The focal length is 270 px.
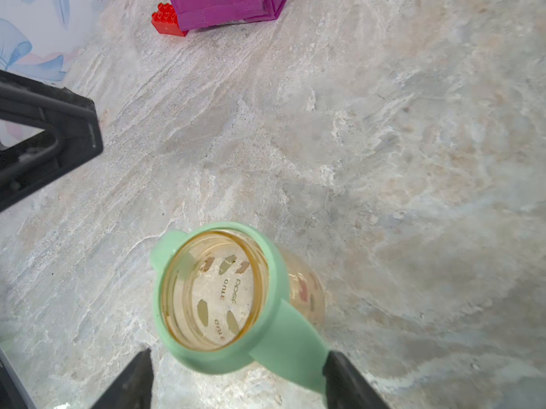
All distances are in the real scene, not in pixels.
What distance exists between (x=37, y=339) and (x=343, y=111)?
40.9cm

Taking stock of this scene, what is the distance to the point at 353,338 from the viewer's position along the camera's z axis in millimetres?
192

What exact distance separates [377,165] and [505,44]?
0.124 m

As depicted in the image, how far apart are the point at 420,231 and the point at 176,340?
173 mm

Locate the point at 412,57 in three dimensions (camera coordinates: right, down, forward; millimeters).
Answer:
(117, -117, 251)

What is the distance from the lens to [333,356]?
0.298 feet

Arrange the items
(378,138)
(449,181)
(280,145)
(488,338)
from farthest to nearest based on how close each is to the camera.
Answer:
(280,145)
(378,138)
(449,181)
(488,338)

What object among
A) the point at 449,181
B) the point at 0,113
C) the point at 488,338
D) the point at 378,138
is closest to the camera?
the point at 0,113

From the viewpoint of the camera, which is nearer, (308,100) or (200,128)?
(308,100)

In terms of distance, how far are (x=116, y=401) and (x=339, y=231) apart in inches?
7.15

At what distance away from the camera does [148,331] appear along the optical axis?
0.244 metres

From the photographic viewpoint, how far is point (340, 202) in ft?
0.748

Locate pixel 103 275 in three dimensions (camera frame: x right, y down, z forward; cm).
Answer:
(-19.2, 7.5, 28.8)

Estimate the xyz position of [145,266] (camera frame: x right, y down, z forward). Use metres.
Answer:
(-0.135, 0.060, 0.272)

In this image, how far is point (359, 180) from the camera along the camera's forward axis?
9.03 inches

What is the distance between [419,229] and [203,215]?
0.184 metres

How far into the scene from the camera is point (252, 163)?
0.270 meters

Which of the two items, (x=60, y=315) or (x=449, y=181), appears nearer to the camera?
(x=449, y=181)

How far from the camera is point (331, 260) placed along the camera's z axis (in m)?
0.215

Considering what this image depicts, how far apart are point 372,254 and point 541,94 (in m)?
0.151

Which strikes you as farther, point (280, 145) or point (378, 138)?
point (280, 145)

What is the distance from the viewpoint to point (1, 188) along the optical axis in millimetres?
81

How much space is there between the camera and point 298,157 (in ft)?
0.838
